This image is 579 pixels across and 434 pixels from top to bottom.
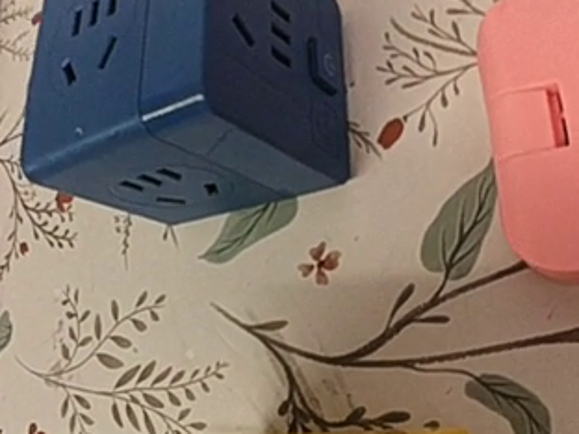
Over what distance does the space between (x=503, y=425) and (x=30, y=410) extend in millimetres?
169

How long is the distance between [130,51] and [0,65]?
194mm

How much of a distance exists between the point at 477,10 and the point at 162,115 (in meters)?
0.09

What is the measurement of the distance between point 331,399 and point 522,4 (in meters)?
0.10

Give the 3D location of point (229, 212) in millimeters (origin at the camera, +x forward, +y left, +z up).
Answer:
(174, 17, 1)

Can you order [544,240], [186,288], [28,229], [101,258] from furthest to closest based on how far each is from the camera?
[28,229] > [101,258] > [186,288] > [544,240]

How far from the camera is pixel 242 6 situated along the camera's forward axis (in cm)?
13.0

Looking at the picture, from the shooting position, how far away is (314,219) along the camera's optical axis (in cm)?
16.4

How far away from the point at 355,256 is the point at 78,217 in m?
0.11

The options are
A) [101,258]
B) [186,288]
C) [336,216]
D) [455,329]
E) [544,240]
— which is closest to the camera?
[544,240]

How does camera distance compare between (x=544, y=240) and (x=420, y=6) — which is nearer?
(x=544, y=240)

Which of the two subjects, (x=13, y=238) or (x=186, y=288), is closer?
(x=186, y=288)

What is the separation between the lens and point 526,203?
0.390ft

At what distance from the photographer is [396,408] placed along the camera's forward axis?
0.14 m

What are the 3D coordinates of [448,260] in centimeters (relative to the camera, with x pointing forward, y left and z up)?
(14.2, -3.6, -1.0)

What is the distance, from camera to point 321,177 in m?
0.15

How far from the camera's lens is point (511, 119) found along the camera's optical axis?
4.87 inches

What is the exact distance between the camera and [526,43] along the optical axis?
0.411 feet

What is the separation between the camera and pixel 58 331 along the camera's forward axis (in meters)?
0.21

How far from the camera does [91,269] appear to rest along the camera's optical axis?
20.9 centimetres

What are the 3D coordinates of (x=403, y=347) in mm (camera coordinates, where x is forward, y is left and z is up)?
(143, -26, -30)

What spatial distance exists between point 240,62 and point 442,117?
0.178 feet

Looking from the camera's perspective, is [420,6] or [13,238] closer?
[420,6]
